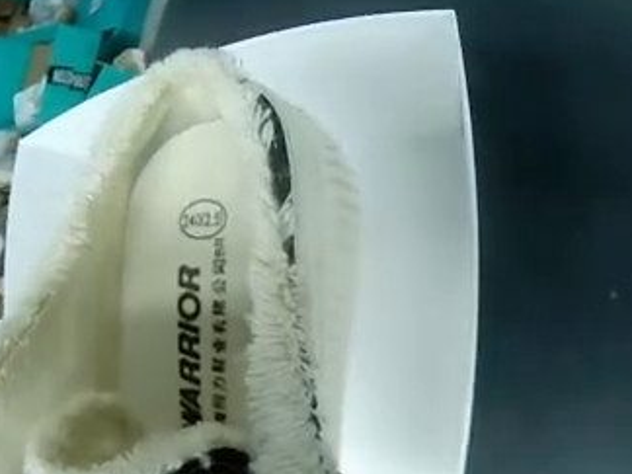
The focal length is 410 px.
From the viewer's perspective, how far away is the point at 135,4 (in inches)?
55.90

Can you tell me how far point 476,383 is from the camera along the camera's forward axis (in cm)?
24.8

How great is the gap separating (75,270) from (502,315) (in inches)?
9.67

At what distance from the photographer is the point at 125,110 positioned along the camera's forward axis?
0.102m

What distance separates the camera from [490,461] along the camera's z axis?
0.234m

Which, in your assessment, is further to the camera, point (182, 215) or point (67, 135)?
point (67, 135)

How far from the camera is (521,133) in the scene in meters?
0.261

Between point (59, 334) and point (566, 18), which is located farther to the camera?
point (566, 18)

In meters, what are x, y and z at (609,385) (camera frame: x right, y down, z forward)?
(0.201, 0.087, 0.214)

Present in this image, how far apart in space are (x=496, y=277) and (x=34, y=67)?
1.590 metres

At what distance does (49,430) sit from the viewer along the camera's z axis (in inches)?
2.80

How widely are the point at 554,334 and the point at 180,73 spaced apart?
256 mm

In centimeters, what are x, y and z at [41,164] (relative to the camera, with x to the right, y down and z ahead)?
(-20.1, -6.6, 25.8)

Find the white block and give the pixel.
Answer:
[410, 242]

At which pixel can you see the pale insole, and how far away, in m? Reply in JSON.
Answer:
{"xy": [190, 291], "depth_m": 0.097}

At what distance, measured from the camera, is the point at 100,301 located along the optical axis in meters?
0.094

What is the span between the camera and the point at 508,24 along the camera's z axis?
0.274 metres

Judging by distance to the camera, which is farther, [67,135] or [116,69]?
[116,69]

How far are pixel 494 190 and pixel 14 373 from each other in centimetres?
27.6
